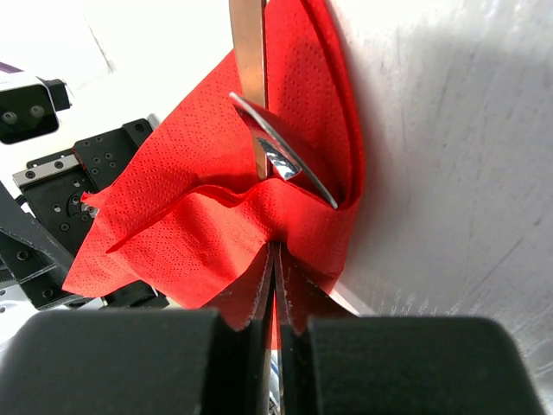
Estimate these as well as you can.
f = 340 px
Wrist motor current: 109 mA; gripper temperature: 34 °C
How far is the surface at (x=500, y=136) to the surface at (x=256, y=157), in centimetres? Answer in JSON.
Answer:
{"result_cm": 8}
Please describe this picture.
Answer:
A gripper reaches toward a folded red napkin with metal utensils tucked in it, with black mechanical hardware off to the left.
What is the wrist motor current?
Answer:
It is 109 mA.
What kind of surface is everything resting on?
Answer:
A pale, lightly scuffed flat surface.
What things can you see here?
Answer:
A red napkin, metal utensils, the dark gripper fingers and some black mechanical parts.
